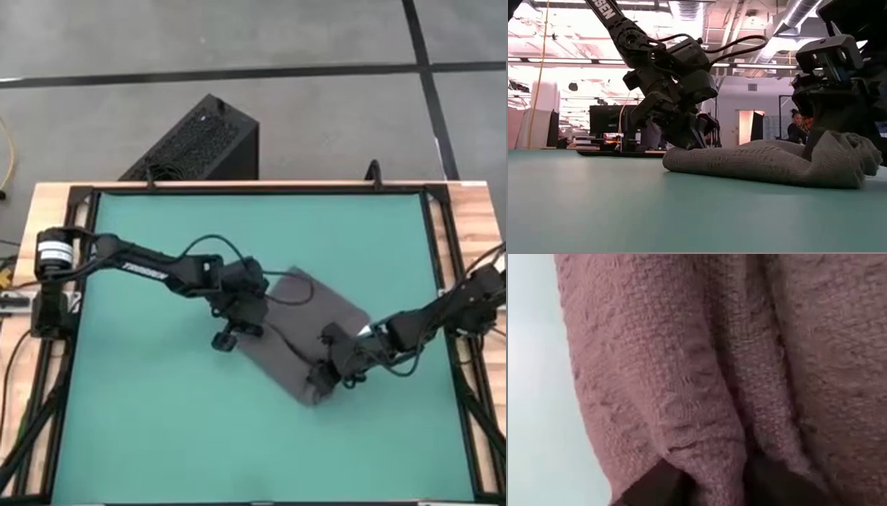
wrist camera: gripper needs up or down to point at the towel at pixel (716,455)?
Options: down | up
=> up
